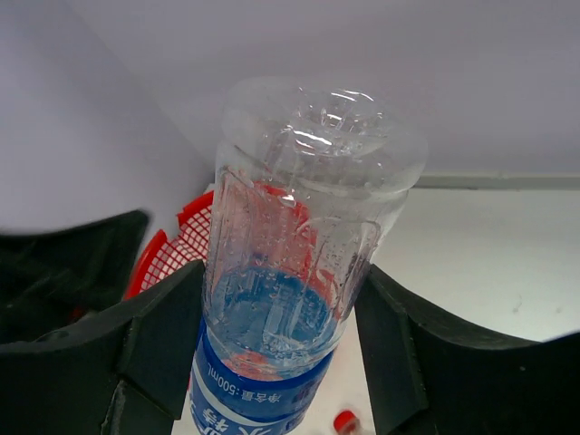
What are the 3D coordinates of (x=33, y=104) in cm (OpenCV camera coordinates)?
(-40.9, -18.3, 56.0)

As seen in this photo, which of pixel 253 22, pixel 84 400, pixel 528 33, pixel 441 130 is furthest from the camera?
pixel 441 130

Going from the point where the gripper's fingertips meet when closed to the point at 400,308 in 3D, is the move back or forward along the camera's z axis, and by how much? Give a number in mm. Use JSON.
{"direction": "back", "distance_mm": 59}

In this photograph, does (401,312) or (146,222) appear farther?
(146,222)

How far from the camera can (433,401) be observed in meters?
0.066

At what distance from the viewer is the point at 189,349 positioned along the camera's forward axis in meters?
0.123

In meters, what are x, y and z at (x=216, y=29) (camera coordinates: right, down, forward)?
(-0.116, -0.292, 0.544)

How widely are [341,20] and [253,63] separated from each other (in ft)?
0.551

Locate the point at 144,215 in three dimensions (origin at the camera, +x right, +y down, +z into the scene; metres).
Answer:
(-0.113, -0.004, 0.274)

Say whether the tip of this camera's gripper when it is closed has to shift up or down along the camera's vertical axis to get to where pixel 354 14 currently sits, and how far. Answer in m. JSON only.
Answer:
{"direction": "up", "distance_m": 0.282}

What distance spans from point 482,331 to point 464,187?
1.894 ft

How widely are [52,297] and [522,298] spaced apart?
1.660 ft

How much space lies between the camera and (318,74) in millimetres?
551

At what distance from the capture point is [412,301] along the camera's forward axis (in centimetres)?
9.6

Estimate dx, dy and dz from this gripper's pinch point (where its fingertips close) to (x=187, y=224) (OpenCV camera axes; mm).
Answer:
(-137, -14, 339)

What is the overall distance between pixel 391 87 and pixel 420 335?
1.695 ft

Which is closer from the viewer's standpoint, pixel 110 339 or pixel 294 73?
pixel 110 339

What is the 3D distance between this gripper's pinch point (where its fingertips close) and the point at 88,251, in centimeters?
15.8

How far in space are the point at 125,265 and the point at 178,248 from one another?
0.804 ft

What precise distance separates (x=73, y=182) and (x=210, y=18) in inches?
14.27

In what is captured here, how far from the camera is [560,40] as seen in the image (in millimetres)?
398

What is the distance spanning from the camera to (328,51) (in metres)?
0.510

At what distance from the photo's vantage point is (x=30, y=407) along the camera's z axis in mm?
54

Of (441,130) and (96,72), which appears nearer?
(441,130)

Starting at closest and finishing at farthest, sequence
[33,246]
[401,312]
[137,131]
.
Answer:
[401,312]
[33,246]
[137,131]

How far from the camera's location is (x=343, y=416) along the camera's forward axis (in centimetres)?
43.9

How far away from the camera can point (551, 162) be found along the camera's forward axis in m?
0.533
